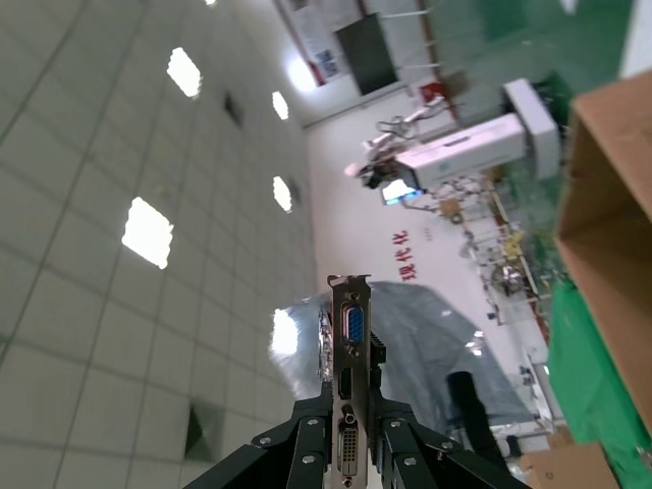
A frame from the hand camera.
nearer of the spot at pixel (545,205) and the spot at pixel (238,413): the spot at pixel (545,205)
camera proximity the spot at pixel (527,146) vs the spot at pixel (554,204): the spot at pixel (527,146)
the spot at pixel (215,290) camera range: 4.78 metres
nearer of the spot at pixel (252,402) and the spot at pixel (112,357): the spot at pixel (112,357)
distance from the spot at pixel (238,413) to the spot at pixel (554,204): 3.97 metres
